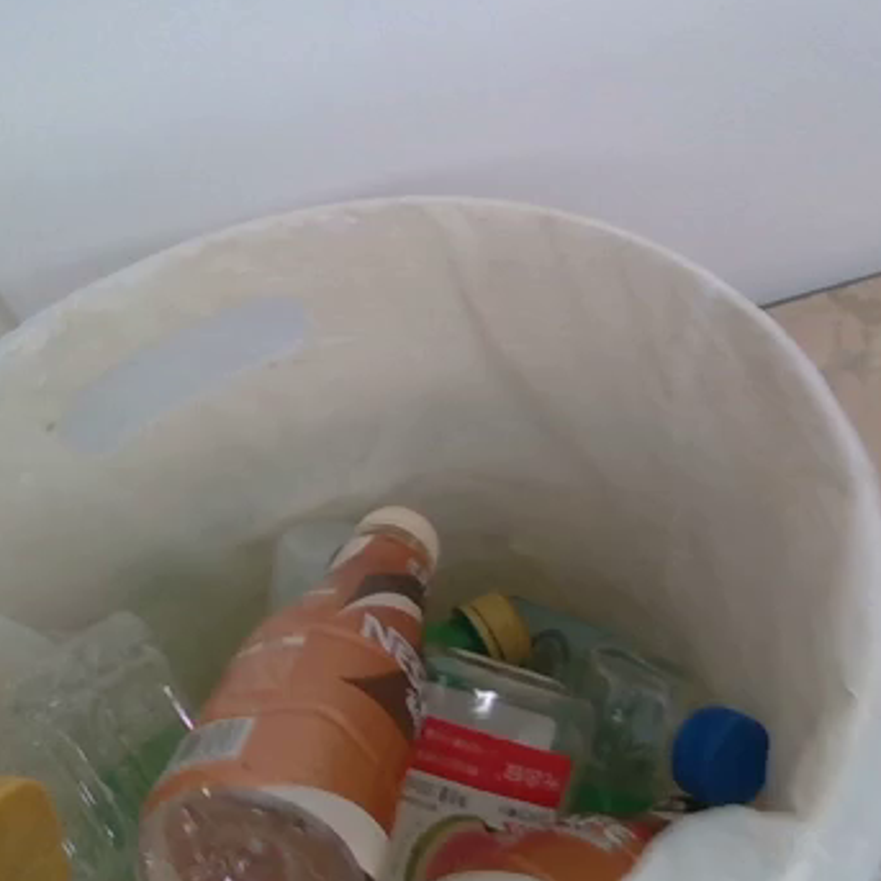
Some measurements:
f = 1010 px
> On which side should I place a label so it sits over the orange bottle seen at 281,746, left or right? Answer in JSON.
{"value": "left"}
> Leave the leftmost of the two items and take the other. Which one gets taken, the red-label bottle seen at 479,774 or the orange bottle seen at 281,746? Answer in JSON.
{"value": "the red-label bottle"}
